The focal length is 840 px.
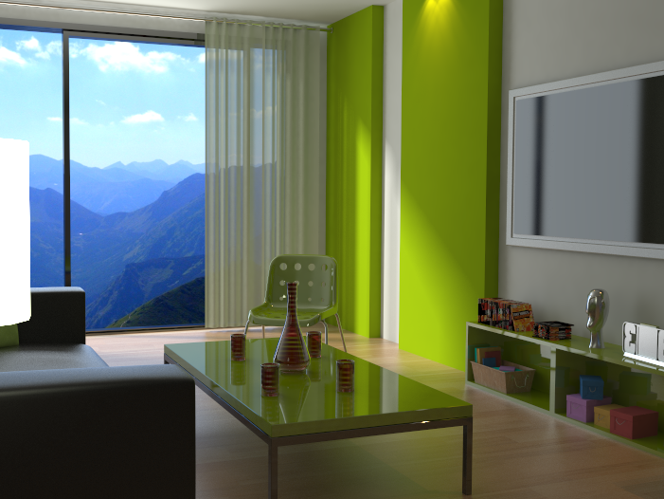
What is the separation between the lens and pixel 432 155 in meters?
5.80

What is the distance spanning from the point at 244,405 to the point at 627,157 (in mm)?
2336

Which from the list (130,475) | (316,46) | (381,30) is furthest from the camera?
(316,46)

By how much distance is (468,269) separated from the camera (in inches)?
213

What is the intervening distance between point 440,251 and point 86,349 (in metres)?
2.55

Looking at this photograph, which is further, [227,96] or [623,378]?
[227,96]

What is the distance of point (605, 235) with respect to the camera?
172 inches

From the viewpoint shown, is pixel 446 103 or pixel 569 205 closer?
pixel 569 205

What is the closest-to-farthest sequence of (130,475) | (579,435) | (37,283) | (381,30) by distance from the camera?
1. (130,475)
2. (579,435)
3. (381,30)
4. (37,283)

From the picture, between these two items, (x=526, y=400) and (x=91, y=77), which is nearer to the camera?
(x=526, y=400)

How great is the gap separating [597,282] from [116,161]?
962 cm

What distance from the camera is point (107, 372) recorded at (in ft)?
7.66

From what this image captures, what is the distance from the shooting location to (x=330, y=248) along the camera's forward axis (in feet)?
24.4

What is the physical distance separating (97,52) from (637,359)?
10516mm

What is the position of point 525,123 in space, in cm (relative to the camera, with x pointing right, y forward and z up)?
(113, 496, 74)

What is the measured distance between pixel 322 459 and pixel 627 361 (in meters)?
1.48

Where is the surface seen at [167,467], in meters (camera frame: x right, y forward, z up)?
(-0.45, 2.30, -0.60)

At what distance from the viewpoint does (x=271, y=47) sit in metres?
7.06

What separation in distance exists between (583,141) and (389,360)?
2.12 m

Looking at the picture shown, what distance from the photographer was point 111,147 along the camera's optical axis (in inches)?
500

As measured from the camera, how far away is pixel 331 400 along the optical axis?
10.6ft

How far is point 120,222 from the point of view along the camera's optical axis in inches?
504

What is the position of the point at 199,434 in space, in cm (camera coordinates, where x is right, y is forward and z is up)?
(-63, 398, -87)
